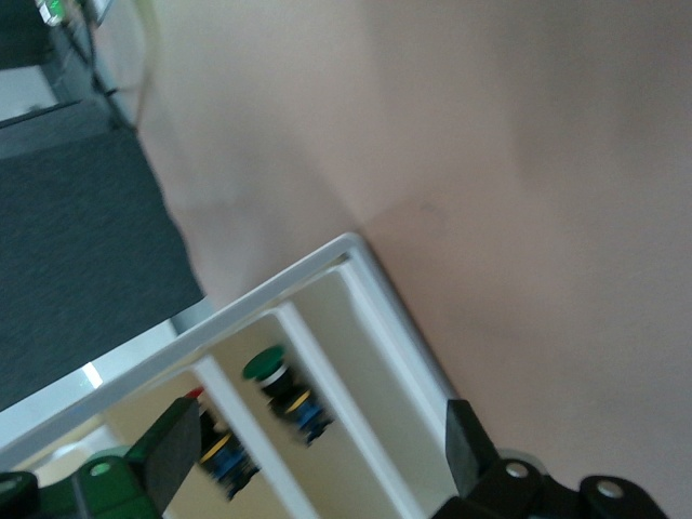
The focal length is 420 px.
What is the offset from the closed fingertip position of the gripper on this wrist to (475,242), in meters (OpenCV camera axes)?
(0.091, -0.076, 0.105)

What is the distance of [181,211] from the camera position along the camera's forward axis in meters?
0.615

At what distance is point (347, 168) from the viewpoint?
1.062 ft

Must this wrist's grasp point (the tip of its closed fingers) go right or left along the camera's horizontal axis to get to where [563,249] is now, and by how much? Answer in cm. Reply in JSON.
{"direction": "right", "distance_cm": 12.8}

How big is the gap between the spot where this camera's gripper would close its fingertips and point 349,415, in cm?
15.5

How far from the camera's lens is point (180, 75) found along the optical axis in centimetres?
44.2

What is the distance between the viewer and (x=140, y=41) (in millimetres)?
473

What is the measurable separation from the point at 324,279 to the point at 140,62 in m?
0.369

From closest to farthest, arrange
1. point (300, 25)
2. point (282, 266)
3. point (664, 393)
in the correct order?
1. point (664, 393)
2. point (300, 25)
3. point (282, 266)

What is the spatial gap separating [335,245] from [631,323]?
0.200 meters

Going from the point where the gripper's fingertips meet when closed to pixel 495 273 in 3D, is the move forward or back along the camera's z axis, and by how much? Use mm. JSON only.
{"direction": "forward", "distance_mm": 105}

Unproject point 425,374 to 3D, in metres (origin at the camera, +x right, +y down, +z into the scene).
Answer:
(0.063, 0.092, 0.348)

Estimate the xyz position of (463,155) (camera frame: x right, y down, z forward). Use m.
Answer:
(0.067, -0.065, 0.248)

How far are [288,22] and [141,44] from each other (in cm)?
27.0

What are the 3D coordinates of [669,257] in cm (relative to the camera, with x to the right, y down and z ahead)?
(15.0, -0.3, 19.4)

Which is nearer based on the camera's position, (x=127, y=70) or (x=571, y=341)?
(x=571, y=341)

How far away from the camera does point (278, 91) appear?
1.120 feet

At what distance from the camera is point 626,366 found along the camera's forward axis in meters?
0.233

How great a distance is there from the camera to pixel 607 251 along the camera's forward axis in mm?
213

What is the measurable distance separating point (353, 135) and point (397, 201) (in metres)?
0.058

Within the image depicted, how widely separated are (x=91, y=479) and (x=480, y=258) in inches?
9.19

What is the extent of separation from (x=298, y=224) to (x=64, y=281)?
2460 mm

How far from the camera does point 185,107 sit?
0.465 m

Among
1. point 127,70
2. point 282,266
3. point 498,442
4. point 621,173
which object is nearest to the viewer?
point 621,173

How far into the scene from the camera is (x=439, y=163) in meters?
0.263

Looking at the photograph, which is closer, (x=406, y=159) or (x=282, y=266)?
(x=406, y=159)
